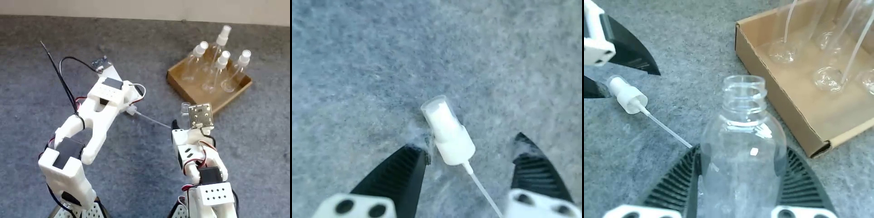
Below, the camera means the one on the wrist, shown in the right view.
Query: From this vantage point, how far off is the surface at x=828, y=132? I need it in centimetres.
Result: 20.4 centimetres
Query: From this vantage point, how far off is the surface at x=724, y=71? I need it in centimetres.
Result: 23.8 centimetres
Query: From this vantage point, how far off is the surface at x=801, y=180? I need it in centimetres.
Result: 9.3 centimetres
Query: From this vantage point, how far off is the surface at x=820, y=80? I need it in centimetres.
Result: 23.3 centimetres
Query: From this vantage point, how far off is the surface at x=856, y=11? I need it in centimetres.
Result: 22.8 centimetres
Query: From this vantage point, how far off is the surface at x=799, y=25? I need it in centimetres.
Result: 25.8 centimetres
